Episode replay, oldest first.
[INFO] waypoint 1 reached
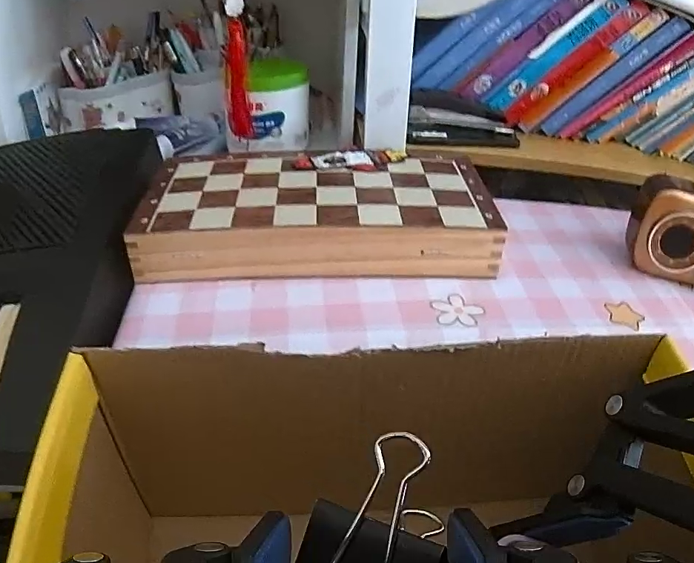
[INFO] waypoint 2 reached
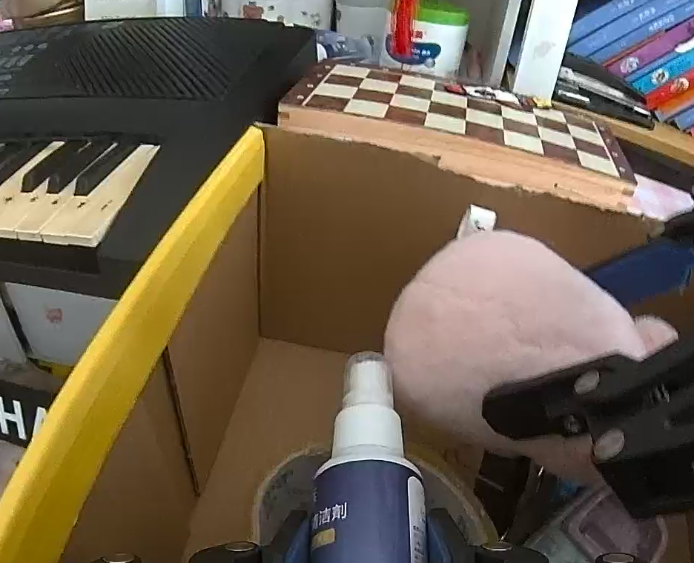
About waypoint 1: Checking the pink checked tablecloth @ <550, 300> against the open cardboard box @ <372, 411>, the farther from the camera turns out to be the pink checked tablecloth.
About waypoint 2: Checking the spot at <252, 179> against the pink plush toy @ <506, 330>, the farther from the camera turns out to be the spot at <252, 179>.
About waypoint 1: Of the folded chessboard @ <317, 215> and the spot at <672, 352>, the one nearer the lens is the spot at <672, 352>.
